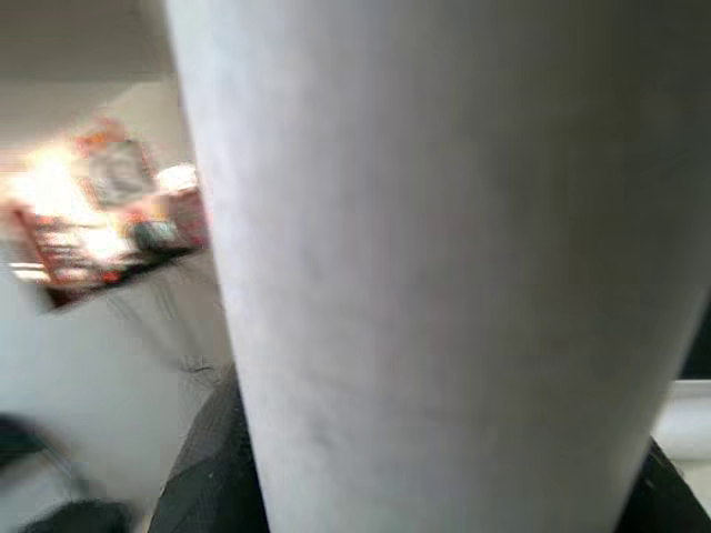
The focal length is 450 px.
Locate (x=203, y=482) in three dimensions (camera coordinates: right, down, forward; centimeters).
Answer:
(-2.1, 3.0, 6.2)

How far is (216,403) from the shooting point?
0.072 m

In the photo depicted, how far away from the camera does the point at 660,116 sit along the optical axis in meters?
0.041

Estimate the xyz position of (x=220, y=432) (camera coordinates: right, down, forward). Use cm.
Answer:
(-2.0, 2.5, 6.7)

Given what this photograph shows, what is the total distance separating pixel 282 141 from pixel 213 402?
46 millimetres

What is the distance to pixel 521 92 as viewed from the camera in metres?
0.040

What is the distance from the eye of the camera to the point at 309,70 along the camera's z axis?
0.043 meters

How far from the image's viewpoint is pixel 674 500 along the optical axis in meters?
0.062

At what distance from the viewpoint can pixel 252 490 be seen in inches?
2.51

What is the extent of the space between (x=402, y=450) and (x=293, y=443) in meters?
0.015

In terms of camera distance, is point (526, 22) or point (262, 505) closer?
point (526, 22)

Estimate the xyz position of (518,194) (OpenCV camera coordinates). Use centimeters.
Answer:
(1.5, -0.7, 4.3)

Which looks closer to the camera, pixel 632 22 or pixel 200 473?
pixel 632 22

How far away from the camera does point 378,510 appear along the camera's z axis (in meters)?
0.060

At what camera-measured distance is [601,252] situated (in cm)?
4.5

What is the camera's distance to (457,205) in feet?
0.143

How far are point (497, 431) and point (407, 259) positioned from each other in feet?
0.078

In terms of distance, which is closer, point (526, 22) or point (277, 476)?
point (526, 22)

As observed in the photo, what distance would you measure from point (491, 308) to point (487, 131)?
0.018m

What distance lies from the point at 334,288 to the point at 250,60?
0.025 meters
